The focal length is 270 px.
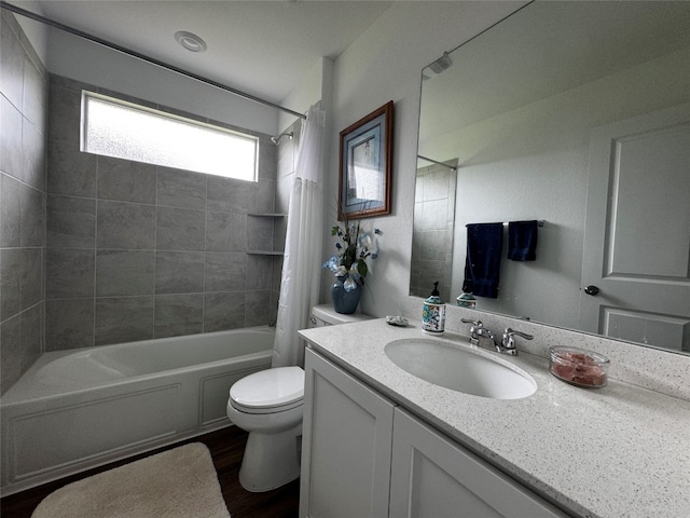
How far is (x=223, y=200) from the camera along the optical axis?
93.3 inches

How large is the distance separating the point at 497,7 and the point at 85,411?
8.69 ft

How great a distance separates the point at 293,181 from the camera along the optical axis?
184 cm

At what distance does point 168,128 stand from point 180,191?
52 centimetres

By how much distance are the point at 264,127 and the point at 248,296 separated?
5.20 feet

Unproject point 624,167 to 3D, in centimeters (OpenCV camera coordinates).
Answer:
(79, -26, 76)

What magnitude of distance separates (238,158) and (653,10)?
2533mm

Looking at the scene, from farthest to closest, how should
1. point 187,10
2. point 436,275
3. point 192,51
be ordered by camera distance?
point 192,51
point 187,10
point 436,275

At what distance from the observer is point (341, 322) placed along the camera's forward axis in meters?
1.51

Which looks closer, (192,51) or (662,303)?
(662,303)

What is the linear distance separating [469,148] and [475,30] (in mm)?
477

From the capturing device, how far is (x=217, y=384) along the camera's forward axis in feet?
5.81

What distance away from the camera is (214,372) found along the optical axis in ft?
5.73

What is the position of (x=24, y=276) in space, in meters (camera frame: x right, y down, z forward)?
(-1.75, 0.10, 1.49)

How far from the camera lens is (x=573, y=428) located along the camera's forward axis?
0.53 meters

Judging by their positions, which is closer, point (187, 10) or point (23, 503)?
point (23, 503)

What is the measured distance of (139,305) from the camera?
208cm

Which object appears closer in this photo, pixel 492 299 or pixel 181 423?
pixel 492 299

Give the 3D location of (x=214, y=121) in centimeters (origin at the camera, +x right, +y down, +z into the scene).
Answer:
(-112, -117, 232)

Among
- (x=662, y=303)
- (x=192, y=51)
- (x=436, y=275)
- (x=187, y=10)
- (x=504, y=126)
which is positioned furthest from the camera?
(x=192, y=51)

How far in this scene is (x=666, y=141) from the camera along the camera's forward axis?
71 centimetres

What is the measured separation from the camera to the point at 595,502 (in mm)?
368

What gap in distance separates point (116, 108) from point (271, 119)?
3.80 ft
